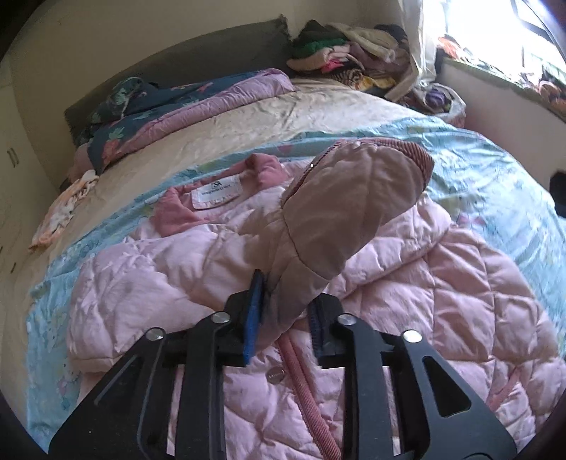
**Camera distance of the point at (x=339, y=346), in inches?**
Maybe 2.6 in.

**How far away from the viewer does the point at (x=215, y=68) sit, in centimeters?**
It's about 135.9 cm away.

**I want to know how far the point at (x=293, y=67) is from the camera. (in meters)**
That's 1.469 m.

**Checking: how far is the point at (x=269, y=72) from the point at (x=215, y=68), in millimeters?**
~696 mm

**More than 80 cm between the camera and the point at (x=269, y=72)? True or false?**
True

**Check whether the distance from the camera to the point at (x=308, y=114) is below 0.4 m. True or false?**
False

